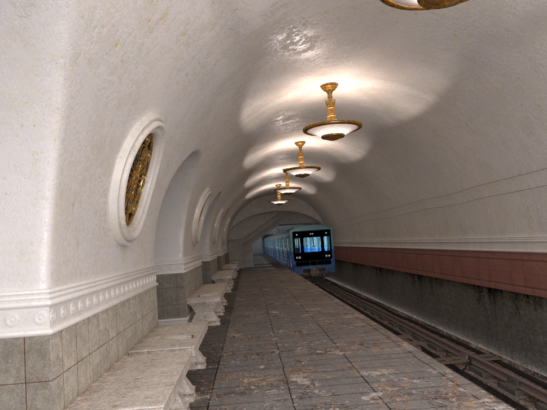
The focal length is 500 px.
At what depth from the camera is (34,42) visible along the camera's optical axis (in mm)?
2532

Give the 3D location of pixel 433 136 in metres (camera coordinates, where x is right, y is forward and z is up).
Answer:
(3.02, 9.46, 1.28)

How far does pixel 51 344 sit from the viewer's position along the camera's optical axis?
2.87 m

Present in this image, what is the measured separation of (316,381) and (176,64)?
3294 millimetres

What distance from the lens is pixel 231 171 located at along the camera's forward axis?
1266 centimetres

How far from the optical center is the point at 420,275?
1330 centimetres

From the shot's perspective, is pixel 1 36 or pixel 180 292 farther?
pixel 180 292

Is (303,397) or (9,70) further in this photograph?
(303,397)

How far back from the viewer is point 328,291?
2345cm

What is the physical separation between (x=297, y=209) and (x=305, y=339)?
20.7m

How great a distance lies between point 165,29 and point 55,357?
92.8 inches

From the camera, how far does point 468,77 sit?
699cm

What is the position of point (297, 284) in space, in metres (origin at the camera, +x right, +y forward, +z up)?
(0.76, 16.05, -2.55)

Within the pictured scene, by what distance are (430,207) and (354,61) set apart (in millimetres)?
5359

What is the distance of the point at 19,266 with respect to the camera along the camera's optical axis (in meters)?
2.88

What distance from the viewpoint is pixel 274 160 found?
612 inches

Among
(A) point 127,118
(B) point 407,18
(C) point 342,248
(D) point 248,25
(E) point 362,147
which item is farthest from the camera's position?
(C) point 342,248

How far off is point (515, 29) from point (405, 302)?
34.3 feet

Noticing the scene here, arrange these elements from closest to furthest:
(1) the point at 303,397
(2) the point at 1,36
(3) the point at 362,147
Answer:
1. (2) the point at 1,36
2. (1) the point at 303,397
3. (3) the point at 362,147

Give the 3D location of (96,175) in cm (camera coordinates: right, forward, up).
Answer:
(-127, 360, 21)

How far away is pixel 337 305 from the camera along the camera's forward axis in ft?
34.3

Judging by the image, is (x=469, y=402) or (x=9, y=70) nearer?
(x=9, y=70)

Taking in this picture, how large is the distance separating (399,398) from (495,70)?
444 centimetres
